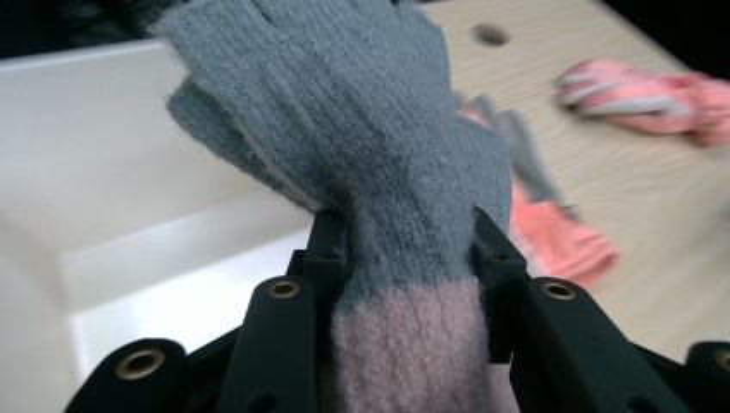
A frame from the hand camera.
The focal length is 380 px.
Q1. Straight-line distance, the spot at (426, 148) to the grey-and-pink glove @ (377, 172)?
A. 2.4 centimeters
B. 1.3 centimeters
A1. B

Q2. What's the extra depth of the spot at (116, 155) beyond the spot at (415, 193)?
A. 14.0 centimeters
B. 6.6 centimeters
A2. A

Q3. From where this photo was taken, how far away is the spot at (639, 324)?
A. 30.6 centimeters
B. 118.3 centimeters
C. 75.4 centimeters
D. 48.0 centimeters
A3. A

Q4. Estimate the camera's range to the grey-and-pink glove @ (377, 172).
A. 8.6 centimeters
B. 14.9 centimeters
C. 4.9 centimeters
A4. A

